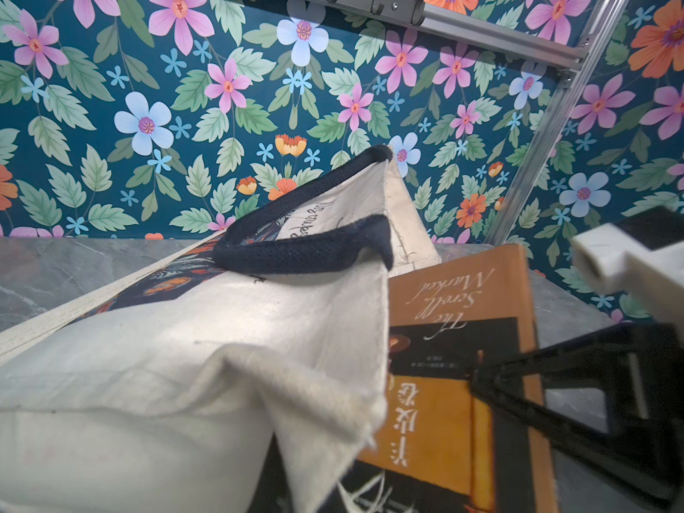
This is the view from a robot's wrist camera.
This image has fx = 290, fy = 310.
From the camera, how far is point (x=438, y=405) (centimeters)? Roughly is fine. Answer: 18 cm
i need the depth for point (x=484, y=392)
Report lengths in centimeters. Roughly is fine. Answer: 17 cm
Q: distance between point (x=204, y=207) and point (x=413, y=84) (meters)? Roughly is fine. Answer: 0.46 m
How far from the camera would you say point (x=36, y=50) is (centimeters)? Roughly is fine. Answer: 34 cm
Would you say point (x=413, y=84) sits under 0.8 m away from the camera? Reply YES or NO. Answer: YES
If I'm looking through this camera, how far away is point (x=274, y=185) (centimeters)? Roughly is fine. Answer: 55 cm
